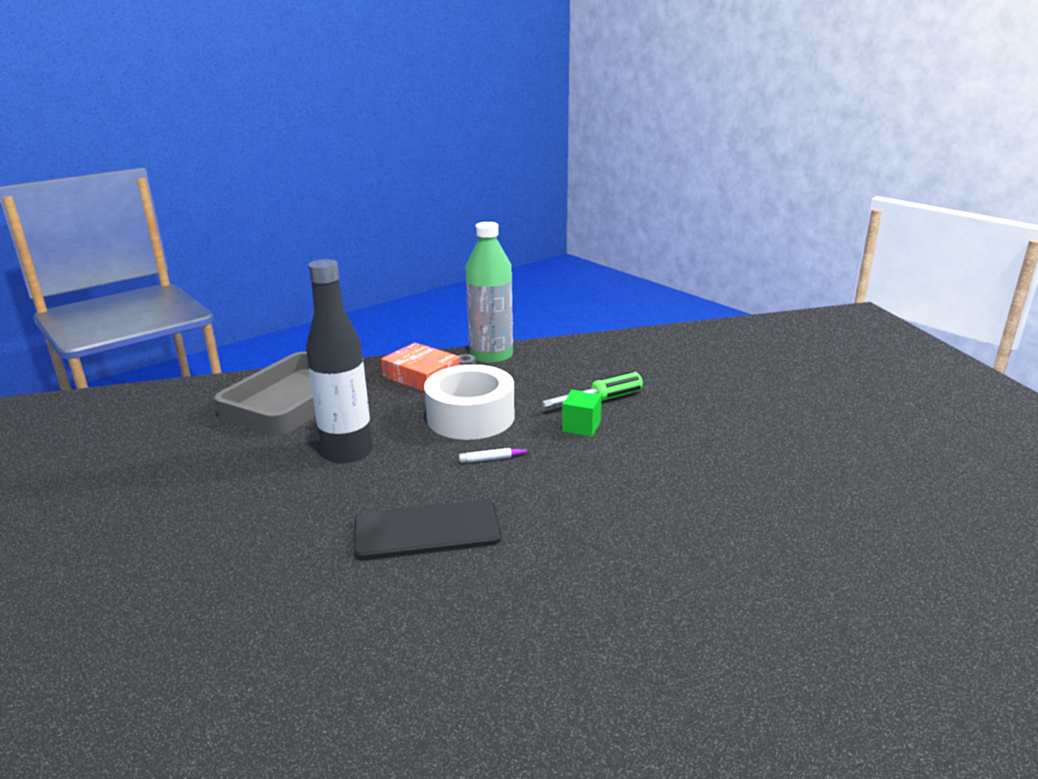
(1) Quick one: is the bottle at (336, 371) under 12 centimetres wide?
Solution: yes
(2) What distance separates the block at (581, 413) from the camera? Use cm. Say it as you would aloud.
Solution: ninety-five centimetres
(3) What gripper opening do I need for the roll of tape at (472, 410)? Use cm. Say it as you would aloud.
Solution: eleven centimetres
